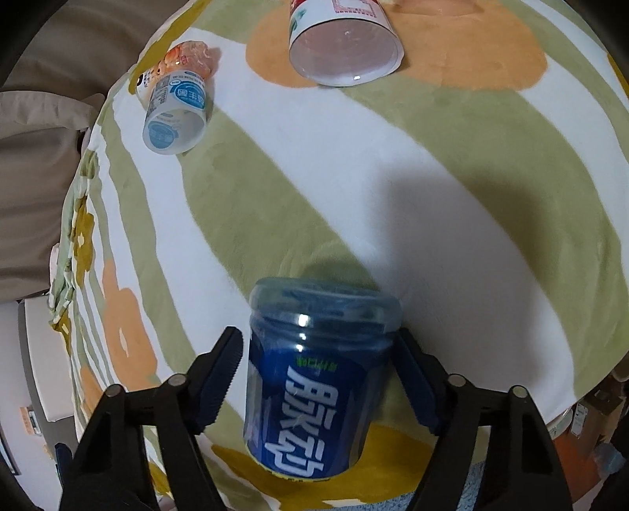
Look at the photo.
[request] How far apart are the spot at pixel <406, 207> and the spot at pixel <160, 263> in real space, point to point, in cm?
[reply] They're about 20.5 centimeters apart.
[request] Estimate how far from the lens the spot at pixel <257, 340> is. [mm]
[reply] 85 millimeters from the camera.
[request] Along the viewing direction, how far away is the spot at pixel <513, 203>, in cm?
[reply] Around 8.2 centimeters.
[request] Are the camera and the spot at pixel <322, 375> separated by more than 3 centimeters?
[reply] yes
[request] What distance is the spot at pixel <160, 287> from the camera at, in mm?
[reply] About 189 millimeters.
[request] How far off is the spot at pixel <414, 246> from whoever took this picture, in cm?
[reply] Around 10.4 centimeters.
